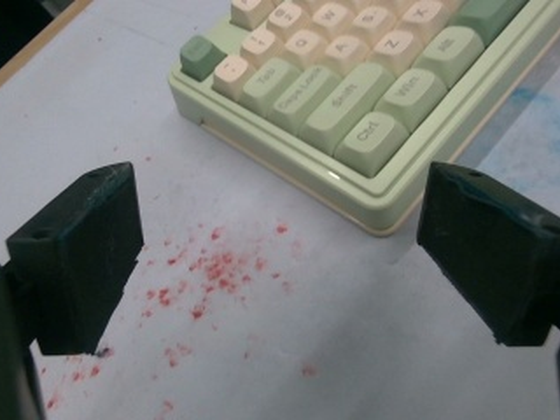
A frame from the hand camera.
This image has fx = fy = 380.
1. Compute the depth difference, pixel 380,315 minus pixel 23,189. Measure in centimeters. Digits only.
-11.1
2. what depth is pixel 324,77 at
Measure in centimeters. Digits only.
15.7
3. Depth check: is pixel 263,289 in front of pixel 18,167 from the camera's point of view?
yes
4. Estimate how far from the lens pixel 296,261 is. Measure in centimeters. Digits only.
15.5
